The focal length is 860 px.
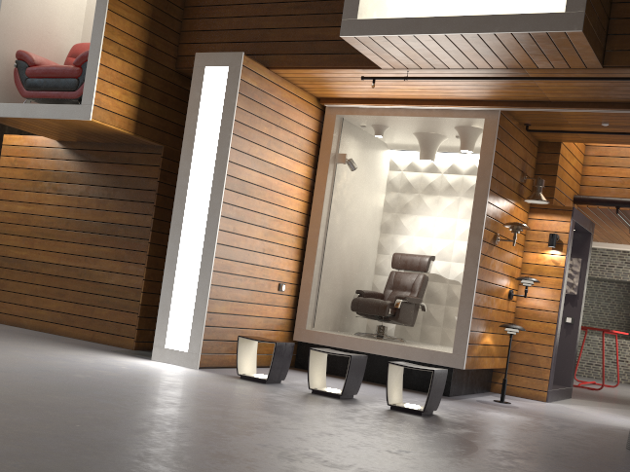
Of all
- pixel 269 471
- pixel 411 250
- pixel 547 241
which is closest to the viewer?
pixel 269 471

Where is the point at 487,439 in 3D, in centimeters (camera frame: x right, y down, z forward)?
(125, 147, 621)

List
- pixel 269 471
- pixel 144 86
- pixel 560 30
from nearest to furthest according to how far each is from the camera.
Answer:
pixel 269 471, pixel 560 30, pixel 144 86

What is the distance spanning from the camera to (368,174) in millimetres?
10758

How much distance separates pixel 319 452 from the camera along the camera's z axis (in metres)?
4.72

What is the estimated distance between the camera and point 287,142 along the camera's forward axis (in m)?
9.29

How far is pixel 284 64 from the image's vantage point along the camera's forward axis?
28.7 ft

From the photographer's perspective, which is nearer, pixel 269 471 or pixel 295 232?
pixel 269 471

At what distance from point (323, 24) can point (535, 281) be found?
12.7ft

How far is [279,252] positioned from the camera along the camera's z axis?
9357 mm

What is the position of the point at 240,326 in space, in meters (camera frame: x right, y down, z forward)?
(-0.77, 0.93, 8.78)

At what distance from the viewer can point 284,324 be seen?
9599mm

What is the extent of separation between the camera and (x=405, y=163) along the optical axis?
11199 mm

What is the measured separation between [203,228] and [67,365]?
2004mm

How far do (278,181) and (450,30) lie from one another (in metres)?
2.88

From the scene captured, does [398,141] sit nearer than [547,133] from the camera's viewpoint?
No

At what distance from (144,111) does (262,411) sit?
4.16 metres

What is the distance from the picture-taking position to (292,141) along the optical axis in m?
9.39

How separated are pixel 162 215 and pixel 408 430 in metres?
4.36

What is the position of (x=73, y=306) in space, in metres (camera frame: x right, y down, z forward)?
(-2.72, 0.79, 9.63)

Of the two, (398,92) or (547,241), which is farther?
(547,241)

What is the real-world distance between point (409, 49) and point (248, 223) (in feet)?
8.05

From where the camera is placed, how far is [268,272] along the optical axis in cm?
918
